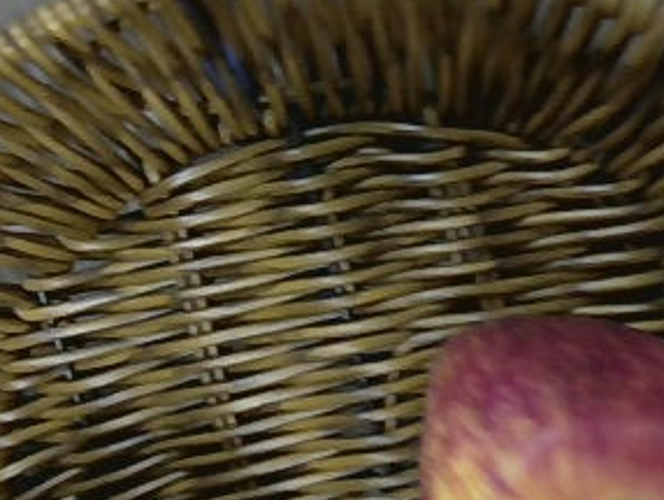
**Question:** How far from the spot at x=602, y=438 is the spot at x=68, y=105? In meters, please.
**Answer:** About 0.120 m

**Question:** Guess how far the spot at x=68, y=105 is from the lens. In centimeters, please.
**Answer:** About 22.0 cm

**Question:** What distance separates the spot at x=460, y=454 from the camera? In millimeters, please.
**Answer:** About 180 mm

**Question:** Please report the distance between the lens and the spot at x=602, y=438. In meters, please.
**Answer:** About 0.172 m

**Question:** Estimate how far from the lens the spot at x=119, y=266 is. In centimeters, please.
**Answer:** About 24.9 cm

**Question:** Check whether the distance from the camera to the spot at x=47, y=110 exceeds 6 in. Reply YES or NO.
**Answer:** YES

